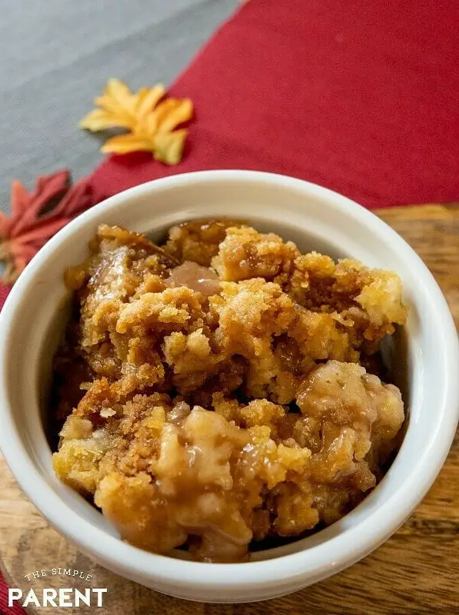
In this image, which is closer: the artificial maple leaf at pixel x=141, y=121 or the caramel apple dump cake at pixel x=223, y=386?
caramel apple dump cake
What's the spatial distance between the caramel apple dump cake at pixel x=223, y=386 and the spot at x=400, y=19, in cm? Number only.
19.9
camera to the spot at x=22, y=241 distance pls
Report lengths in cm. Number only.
30.4
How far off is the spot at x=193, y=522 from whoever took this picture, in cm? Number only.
19.5
